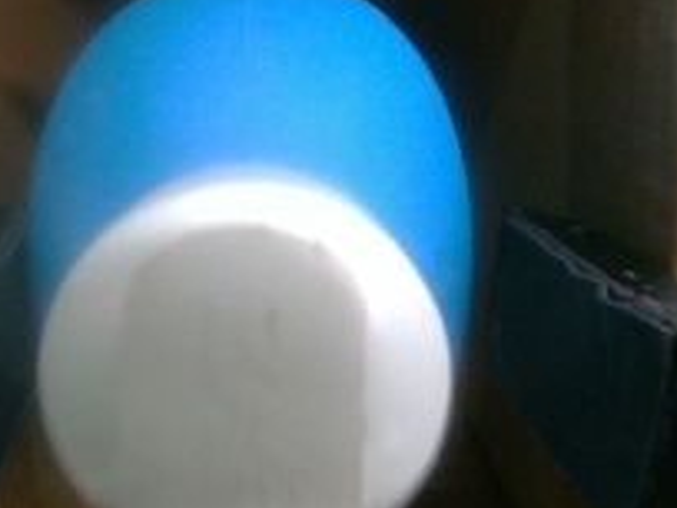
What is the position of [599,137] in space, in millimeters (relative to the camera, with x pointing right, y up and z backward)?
(33, 15, -101)

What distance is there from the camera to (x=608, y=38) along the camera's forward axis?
10.3cm

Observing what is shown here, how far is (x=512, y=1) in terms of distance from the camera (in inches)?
4.68

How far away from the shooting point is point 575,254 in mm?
87

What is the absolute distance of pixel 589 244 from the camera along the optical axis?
0.293 ft

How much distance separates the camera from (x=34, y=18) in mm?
137

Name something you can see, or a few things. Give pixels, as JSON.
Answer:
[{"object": "white cap", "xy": [247, 330]}]

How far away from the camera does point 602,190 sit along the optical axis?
0.093 m

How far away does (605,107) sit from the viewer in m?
0.107

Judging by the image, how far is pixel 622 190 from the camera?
0.089 metres
